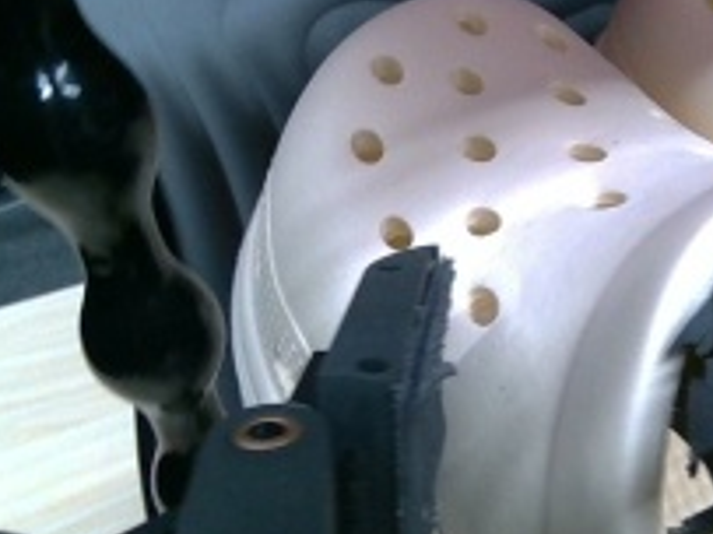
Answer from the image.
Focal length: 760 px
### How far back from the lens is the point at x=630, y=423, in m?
I'd say 0.077 meters.

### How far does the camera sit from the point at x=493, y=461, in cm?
9.1 centimeters, roughly.

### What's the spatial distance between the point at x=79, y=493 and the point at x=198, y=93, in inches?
Somewhere around 7.7 inches.

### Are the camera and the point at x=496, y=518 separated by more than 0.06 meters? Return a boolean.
True

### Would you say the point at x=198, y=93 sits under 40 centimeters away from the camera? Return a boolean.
True

